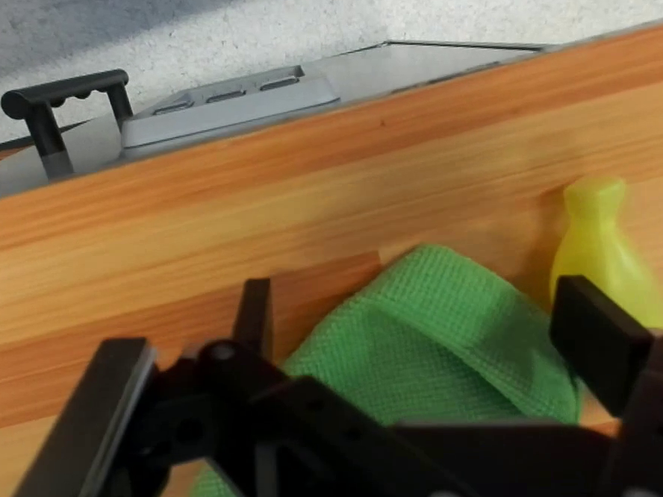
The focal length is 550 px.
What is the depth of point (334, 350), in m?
0.163
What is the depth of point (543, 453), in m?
0.086
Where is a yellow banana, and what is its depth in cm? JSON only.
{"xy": [608, 260], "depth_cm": 14.6}
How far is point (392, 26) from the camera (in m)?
0.668
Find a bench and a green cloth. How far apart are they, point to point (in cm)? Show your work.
Bench: at (181, 223), depth ≈ 16.6 cm
Green cloth: at (414, 357), depth ≈ 16.1 cm
Difference across the image ≈ 8.0 cm
Depth difference = 16.6 − 16.1 = 0.5 cm
Distance = √(difference across the image² + depth difference²) = √(8.0² + 0.5²) = 8.0 cm
